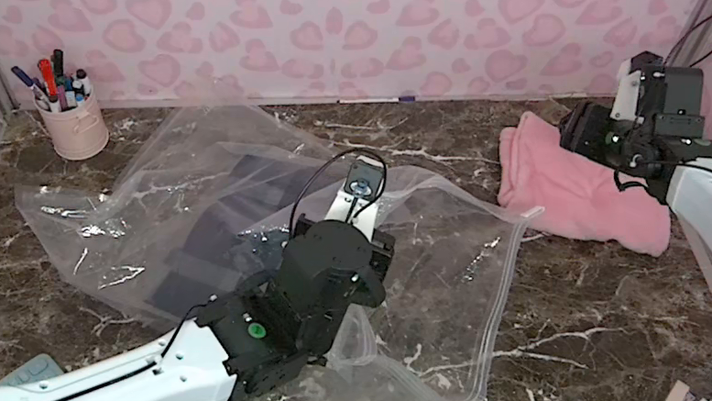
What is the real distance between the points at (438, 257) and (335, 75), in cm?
38.9
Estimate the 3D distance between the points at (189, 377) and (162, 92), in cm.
81.9
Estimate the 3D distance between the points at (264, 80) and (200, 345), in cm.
75.3
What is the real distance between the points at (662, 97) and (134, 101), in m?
0.879
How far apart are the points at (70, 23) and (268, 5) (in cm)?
33.3
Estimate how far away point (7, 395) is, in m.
0.457
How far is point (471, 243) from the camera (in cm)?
104.8
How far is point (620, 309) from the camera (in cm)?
97.2
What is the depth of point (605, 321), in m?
0.966
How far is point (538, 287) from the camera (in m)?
0.999
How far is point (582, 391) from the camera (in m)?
0.899
